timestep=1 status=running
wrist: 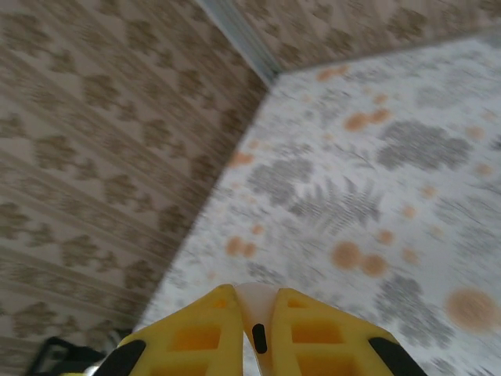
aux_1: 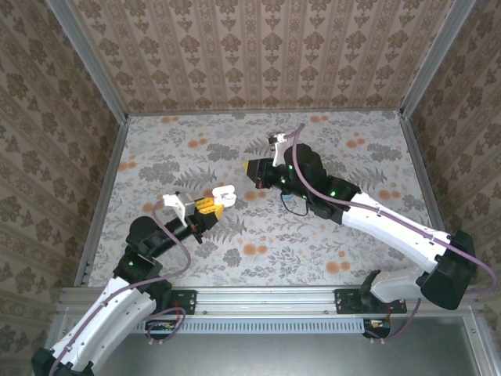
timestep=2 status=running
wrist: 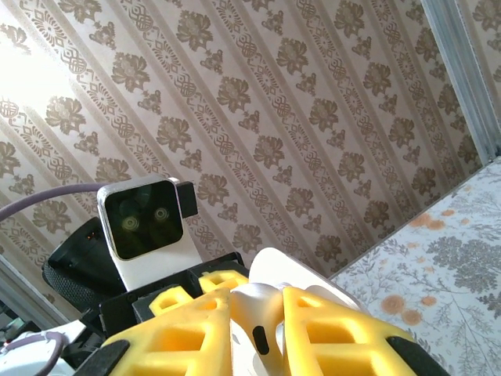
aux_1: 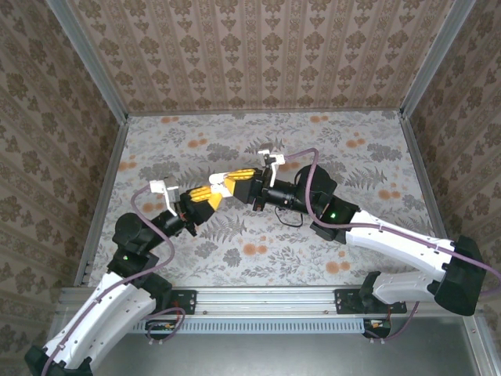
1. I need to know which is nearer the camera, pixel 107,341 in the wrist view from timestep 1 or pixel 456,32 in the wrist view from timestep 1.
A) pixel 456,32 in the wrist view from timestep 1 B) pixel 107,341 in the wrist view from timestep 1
A) pixel 456,32 in the wrist view from timestep 1
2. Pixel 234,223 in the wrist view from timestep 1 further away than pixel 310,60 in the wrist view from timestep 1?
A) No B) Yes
A) No
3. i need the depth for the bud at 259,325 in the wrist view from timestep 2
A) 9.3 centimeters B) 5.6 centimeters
A) 9.3 centimeters
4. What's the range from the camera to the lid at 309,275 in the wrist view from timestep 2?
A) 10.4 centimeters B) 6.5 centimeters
A) 10.4 centimeters
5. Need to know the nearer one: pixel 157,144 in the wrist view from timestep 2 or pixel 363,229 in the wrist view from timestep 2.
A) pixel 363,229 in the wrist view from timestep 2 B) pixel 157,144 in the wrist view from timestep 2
B) pixel 157,144 in the wrist view from timestep 2
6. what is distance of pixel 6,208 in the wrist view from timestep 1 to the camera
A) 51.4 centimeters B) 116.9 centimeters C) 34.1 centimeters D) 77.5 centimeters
A) 51.4 centimeters
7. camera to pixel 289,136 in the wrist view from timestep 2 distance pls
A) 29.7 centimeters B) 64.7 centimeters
B) 64.7 centimeters
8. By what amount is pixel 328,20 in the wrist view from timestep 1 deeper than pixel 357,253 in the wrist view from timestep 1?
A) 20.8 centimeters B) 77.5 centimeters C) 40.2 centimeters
A) 20.8 centimeters
